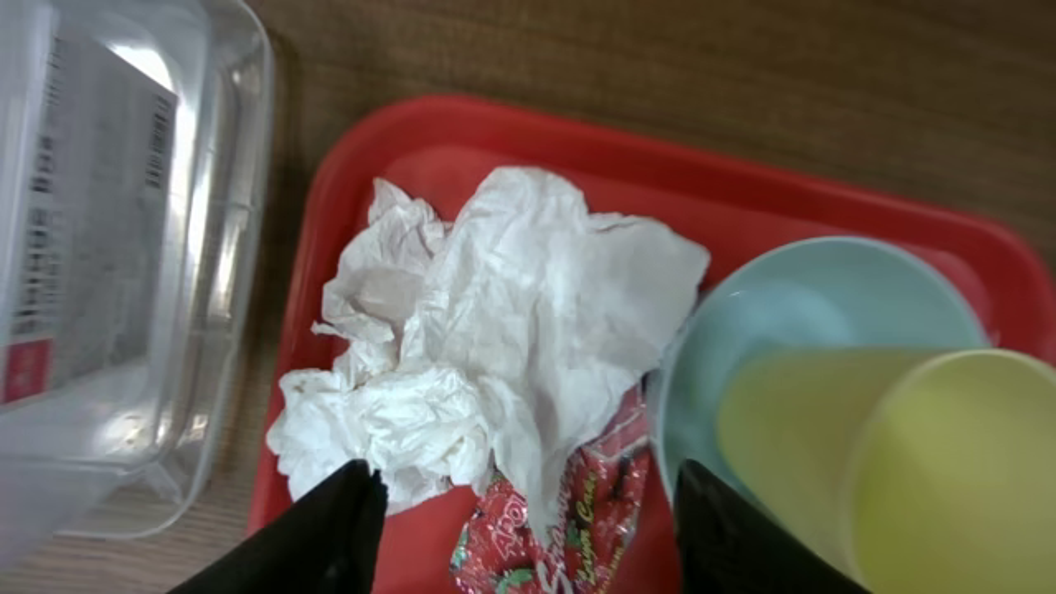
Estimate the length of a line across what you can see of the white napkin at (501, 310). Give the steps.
Actual size ~ 13.1 cm
Edge pixels: (409, 506), (564, 179)
Size in the image = sqrt((564 - 409)**2 + (506 - 179)**2) = 362 px
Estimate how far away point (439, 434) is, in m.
0.173
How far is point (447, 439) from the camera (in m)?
0.174
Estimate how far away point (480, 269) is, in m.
0.177
